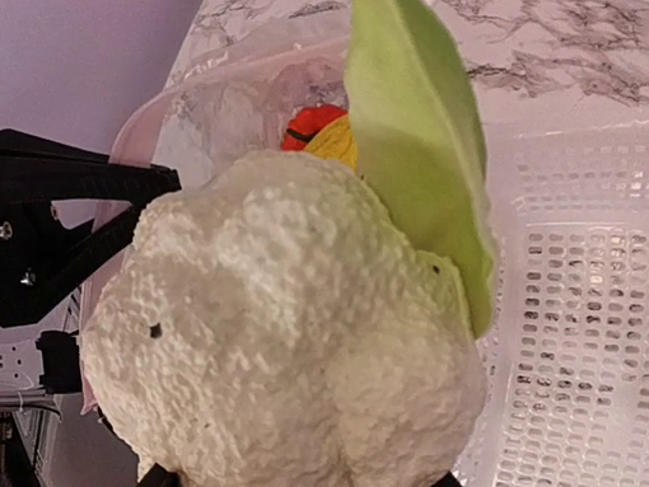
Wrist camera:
Calculate the distance from the surface at (104, 310) to the surface at (68, 171). Roughly is fine.
Somewhere around 75 mm.
Can you tell me whether the surface at (70, 443) or the surface at (250, 399) is closer to the camera?
Closer: the surface at (250, 399)
How far off is the surface at (414, 351) from whoever took this picture? Roughly is fine.
Approximately 69 mm.
Find which of the surface at (68, 171) and the surface at (104, 310) lies farther from the camera.
Probably the surface at (68, 171).
What's the distance to the surface at (5, 262) from the camera position? Roughly is fine.
About 127 mm from the camera.
Give me the depth of the surface at (239, 243). Roughly is fine.
About 73 mm.
How far are the surface at (5, 262) and the surface at (239, 243) from each other? Roughly is fine.
Approximately 112 mm.
